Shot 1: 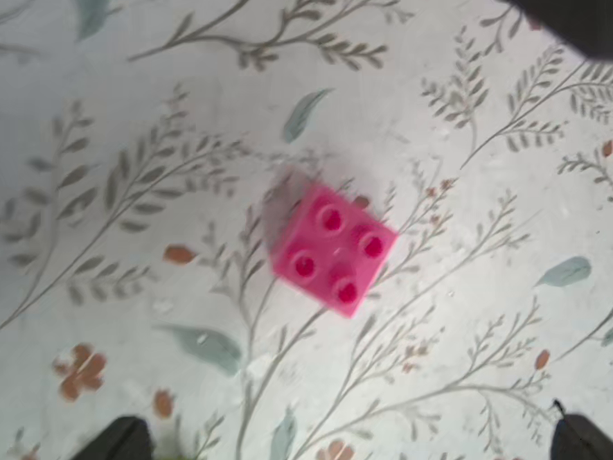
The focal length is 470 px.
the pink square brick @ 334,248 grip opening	3 cm.
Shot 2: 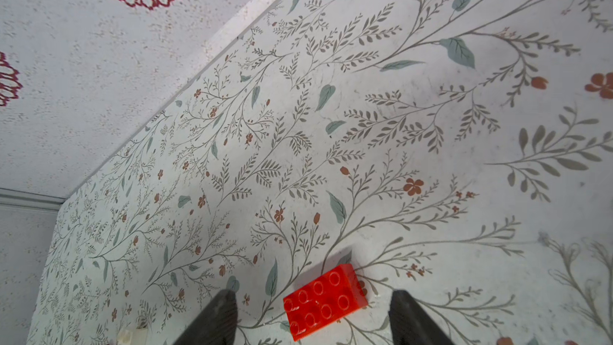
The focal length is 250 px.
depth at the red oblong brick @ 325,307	19 cm.
